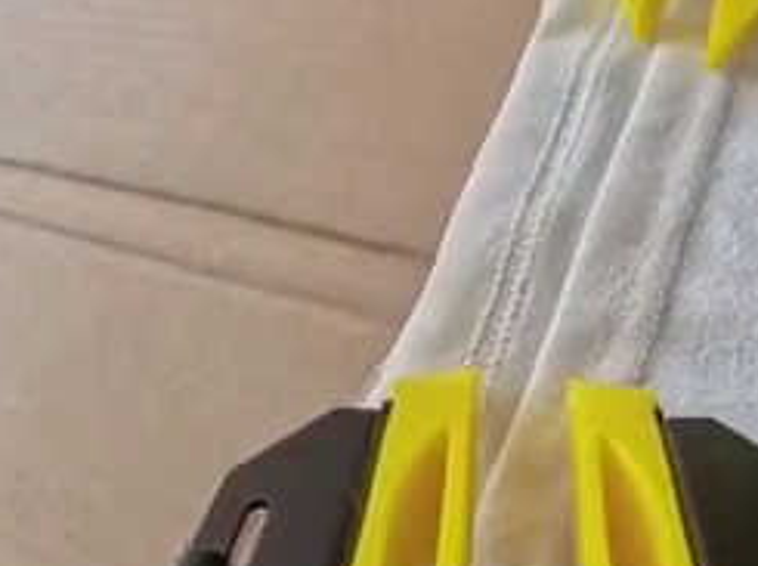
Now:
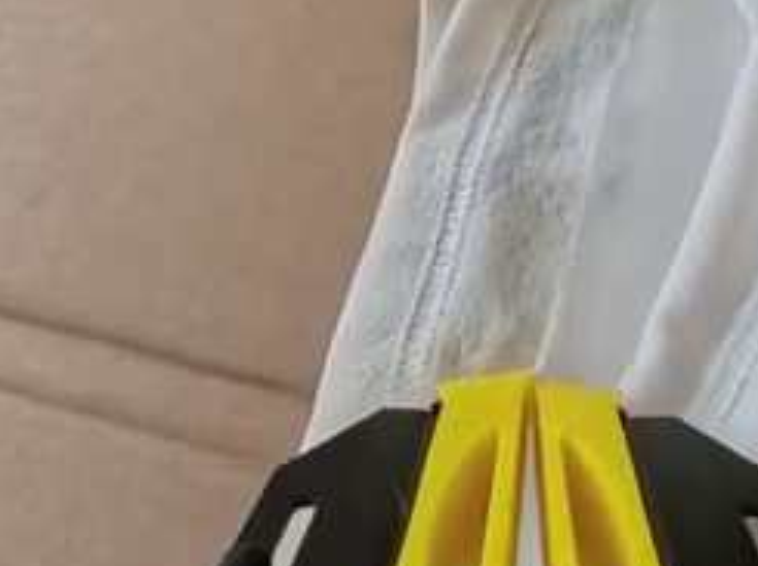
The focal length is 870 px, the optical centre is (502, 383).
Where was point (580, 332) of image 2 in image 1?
[686, 209]
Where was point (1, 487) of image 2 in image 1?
[135, 339]
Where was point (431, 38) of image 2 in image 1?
out of view
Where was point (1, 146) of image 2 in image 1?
[163, 65]
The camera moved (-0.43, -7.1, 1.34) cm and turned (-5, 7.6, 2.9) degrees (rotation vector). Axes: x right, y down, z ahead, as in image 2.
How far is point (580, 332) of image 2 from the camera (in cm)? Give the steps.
In image 1: (686, 209)
Lens distortion: small
Without the rotation = (686, 209) rotated by (5, -7.6, -2.9) degrees = (560, 126)
Disparity in y = 126 - 332 = -206 px
Pixels from centre = 126 - 383 = -257 px
Depth = (focal length * move down - pixels from centre * move ahead) / disparity = (870 * (-7.1) - (-257) * 1.34) / (-206) = (-6177 - (-344.38)) / (-206) = -5832.62 / (-206) = 28.3 cm
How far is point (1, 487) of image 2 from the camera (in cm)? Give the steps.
In image 1: (135, 339)
Lens distortion: too large to triangulate
Depth ~ 27.4 cm
